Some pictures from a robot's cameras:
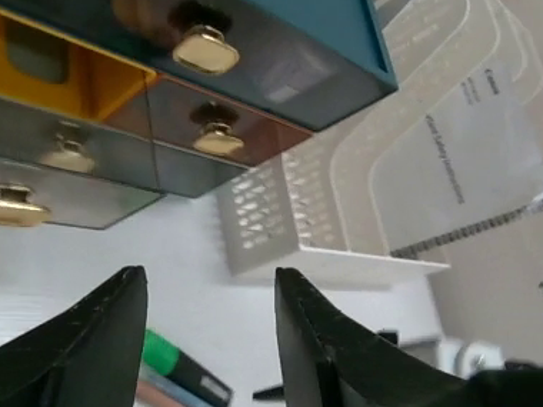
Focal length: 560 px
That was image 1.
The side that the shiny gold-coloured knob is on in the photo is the left.
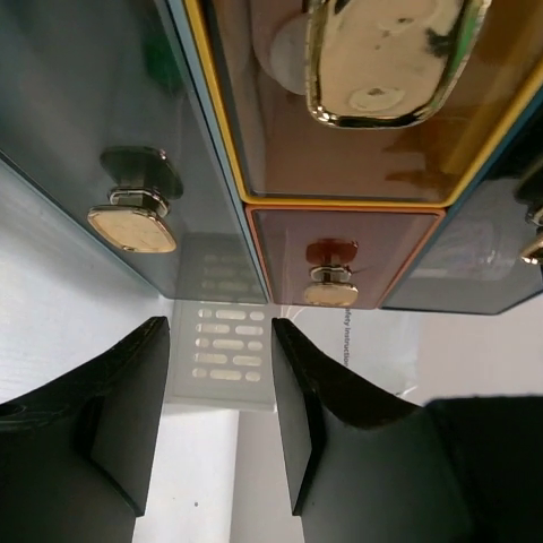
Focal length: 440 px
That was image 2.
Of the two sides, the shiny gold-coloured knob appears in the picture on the right.
